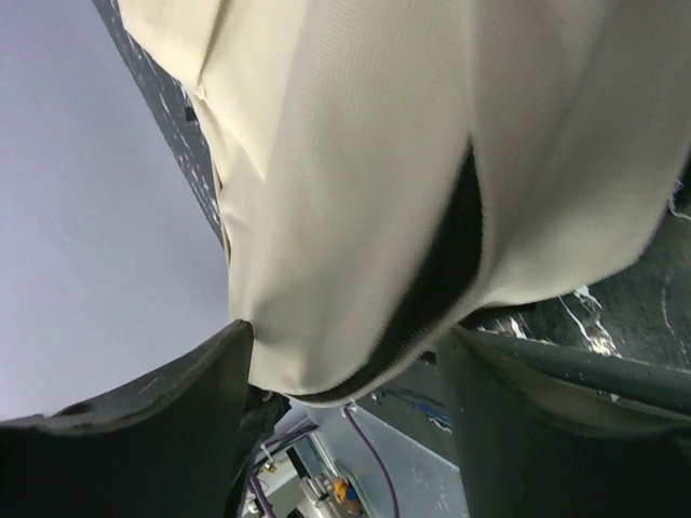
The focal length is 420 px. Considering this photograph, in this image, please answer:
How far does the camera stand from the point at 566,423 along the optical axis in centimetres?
6.7

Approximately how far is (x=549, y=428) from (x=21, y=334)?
807 millimetres

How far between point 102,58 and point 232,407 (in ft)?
2.540

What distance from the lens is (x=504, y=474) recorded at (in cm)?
9.0

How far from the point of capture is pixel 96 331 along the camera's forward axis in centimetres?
70.3

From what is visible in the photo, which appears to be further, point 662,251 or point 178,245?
point 178,245

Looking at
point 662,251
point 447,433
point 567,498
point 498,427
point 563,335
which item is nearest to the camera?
point 567,498

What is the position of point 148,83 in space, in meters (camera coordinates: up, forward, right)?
(0.273, 0.635, -0.305)

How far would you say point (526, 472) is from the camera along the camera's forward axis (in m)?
0.079

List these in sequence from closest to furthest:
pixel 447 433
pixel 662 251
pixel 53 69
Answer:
pixel 662 251 < pixel 447 433 < pixel 53 69

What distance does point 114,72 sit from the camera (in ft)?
2.284

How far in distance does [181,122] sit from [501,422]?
60.4 cm

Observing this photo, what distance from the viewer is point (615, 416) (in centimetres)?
6.8

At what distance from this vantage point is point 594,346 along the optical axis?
19.8 centimetres

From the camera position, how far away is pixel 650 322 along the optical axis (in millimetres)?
168

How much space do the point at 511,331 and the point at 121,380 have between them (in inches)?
27.70

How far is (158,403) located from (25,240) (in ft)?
2.447

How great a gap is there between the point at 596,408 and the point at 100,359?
31.45 inches

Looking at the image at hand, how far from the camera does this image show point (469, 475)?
11.4cm

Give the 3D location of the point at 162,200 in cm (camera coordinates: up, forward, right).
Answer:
(11.1, 73.9, -32.9)

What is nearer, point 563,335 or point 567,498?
point 567,498

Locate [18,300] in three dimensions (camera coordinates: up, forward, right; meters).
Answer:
(-0.058, 0.652, -0.516)

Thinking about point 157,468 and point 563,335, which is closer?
point 157,468
